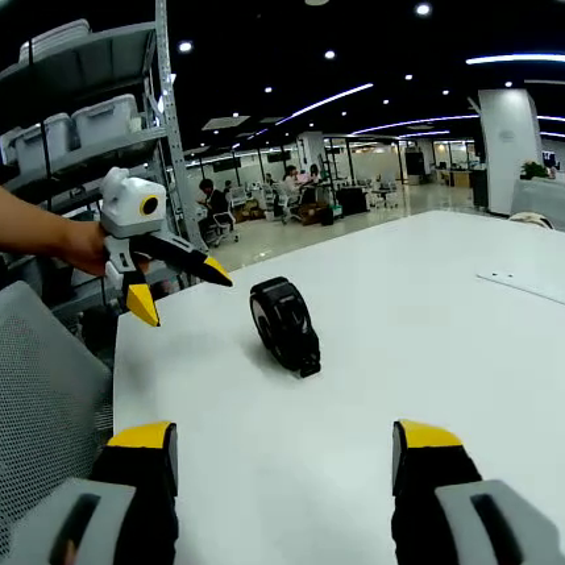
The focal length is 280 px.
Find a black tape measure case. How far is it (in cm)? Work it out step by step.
Location: (277, 304)
Endpoints: (268, 281), (303, 377)
Size in pixels = √((303 - 268)² + (377 - 281)²) = 102 px
True size ≈ 10.8 cm
Distance = focal length × true size / size in pixels = 280 × 10.8 / 102 = 29.6 cm
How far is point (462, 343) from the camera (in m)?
0.270
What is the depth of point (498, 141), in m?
3.142
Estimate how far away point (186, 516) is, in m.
0.146
